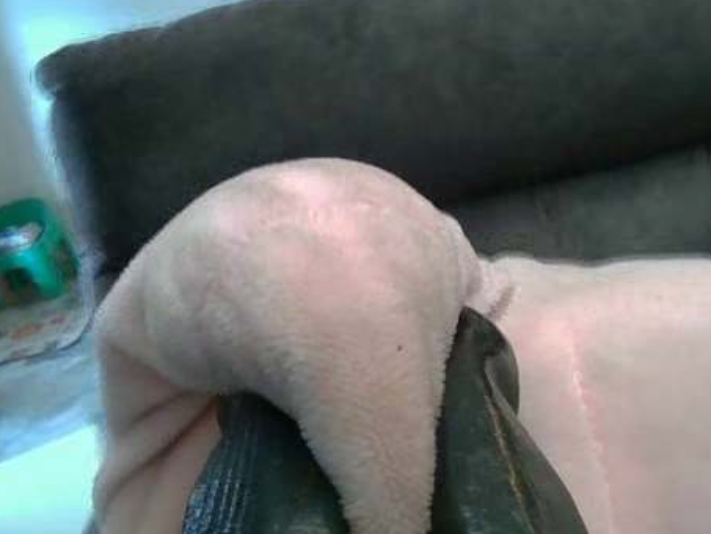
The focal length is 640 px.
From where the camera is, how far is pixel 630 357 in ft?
0.339

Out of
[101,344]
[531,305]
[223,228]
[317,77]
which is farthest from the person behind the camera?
[317,77]

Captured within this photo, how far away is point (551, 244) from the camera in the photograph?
57.9 cm

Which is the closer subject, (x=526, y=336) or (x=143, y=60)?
(x=526, y=336)

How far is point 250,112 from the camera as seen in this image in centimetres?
53.5

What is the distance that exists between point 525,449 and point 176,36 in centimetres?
56.3

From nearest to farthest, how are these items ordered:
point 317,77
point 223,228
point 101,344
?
point 223,228
point 101,344
point 317,77

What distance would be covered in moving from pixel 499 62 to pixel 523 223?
14.0 centimetres

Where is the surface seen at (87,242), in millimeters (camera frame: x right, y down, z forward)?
(-258, -24, 592)

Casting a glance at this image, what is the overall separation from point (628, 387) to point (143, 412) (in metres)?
0.076

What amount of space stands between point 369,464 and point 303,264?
0.79 inches

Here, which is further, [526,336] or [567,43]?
[567,43]

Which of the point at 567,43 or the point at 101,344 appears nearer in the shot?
the point at 101,344

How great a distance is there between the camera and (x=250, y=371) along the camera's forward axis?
0.062 meters

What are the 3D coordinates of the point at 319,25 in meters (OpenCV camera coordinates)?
(-0.031, -0.201, 0.540)

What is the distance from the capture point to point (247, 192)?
0.072m

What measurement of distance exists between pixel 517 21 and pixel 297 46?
0.601 feet

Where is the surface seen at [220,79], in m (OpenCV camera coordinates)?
(-0.114, -0.158, 0.535)

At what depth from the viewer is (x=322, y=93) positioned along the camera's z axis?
53.5 centimetres

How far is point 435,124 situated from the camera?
54.5cm

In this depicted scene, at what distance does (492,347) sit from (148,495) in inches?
2.53

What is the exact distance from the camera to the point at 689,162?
0.606 m

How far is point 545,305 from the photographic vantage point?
4.55 inches
